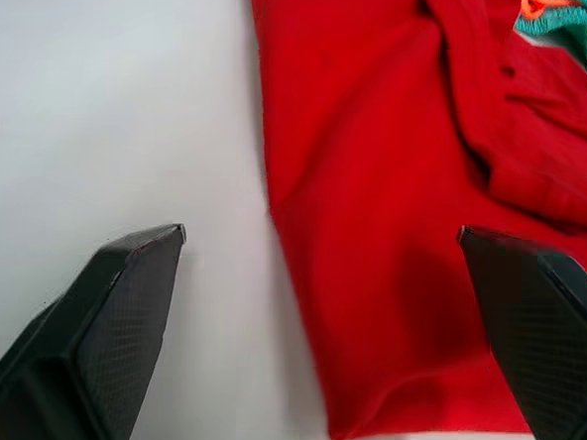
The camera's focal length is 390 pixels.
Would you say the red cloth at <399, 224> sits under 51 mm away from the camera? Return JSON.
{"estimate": false}
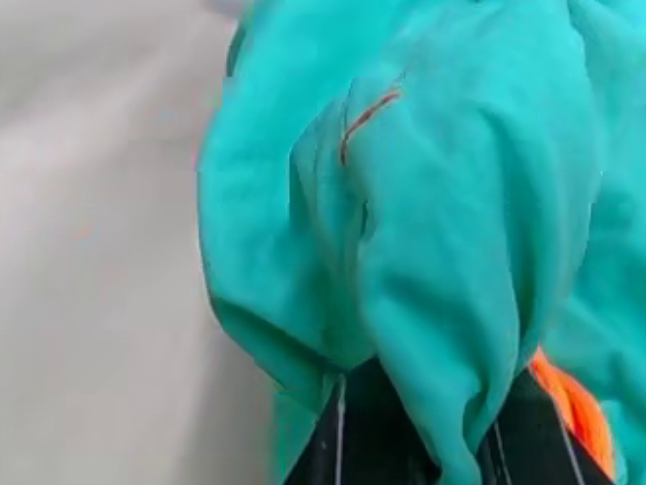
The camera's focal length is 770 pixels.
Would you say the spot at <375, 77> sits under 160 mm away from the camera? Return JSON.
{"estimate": true}
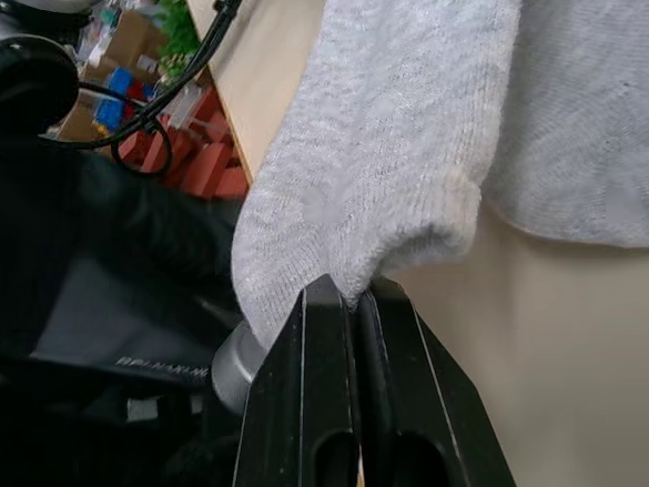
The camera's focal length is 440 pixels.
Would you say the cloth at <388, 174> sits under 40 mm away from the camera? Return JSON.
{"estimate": false}
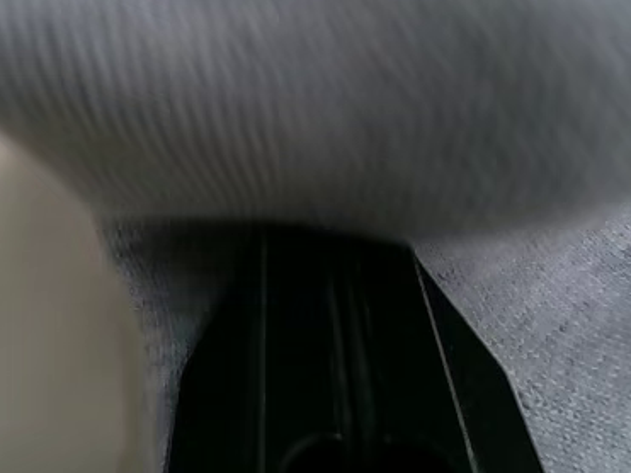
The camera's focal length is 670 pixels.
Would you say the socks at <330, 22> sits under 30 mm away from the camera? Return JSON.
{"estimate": false}
